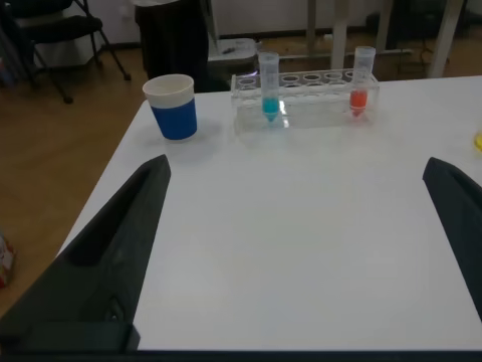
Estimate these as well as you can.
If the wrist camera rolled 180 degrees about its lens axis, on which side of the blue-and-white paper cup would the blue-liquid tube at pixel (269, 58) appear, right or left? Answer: Left.
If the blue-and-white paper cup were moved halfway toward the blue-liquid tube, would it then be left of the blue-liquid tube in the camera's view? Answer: Yes.
